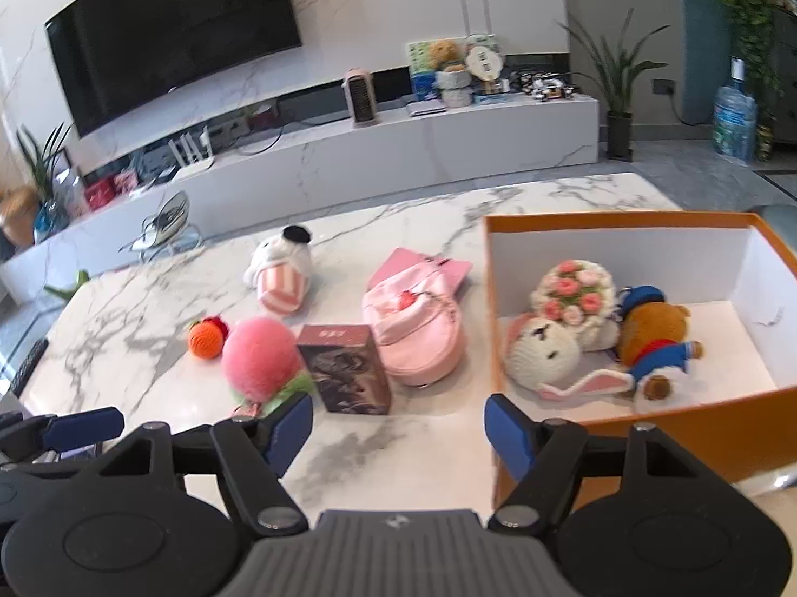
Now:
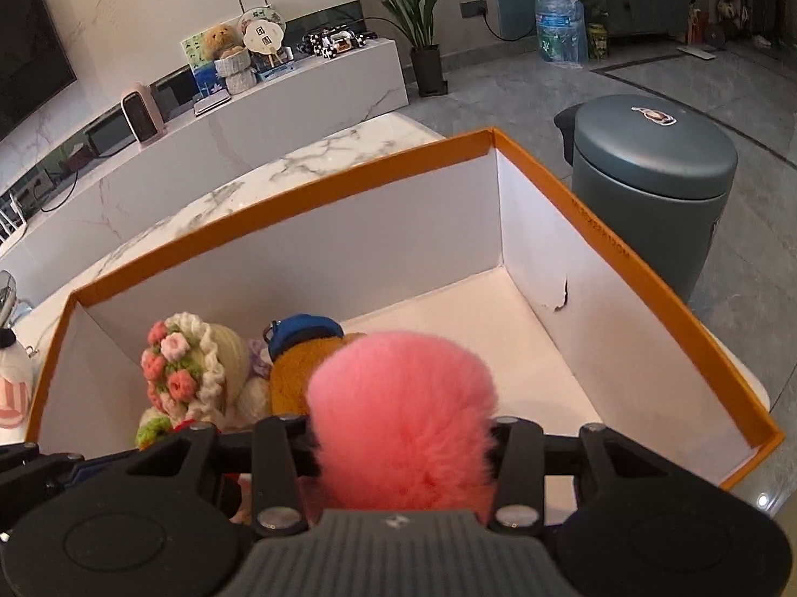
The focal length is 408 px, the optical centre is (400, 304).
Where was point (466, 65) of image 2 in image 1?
[648, 138]
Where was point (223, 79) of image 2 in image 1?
[439, 90]
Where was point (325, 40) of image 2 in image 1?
[538, 83]
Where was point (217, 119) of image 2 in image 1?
[431, 125]
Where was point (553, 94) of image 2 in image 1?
[720, 186]
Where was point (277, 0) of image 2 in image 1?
[499, 32]
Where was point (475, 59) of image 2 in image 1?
[657, 135]
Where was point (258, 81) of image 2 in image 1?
[472, 102]
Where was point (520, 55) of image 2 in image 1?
[694, 141]
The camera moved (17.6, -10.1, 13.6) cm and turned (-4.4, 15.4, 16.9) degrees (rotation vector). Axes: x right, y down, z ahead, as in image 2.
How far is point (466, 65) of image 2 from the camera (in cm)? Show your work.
Same point in image 1: (648, 138)
Lens distortion: too large to triangulate
Depth by eye ≈ 187.9 cm
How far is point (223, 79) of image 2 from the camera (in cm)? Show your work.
Same point in image 1: (439, 90)
Lens distortion: too large to triangulate
Depth by eye ≈ 133.3 cm
